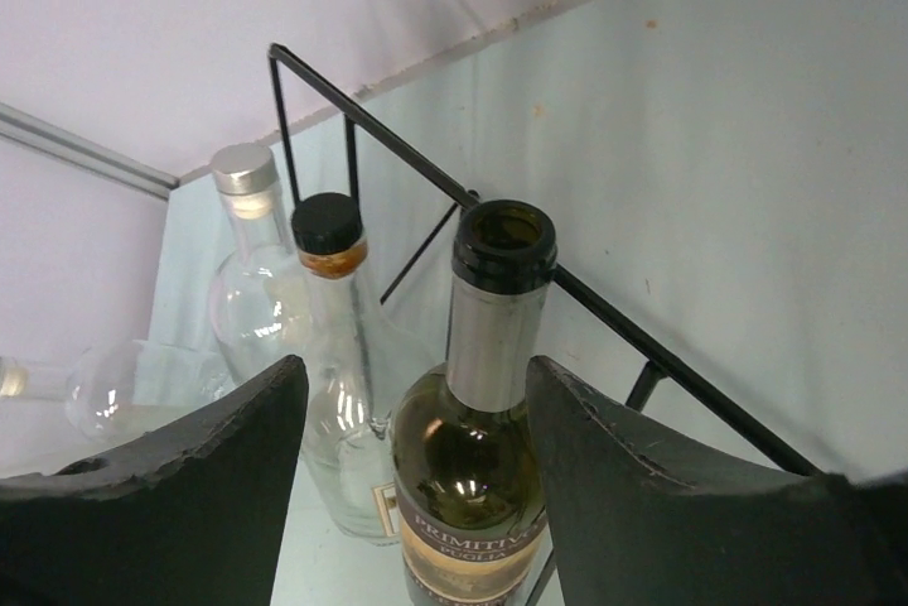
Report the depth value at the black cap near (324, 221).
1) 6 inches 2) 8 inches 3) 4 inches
2

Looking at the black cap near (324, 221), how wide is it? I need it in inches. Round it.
1 inch.

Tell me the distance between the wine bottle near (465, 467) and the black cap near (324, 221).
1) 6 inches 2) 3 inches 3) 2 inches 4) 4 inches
4

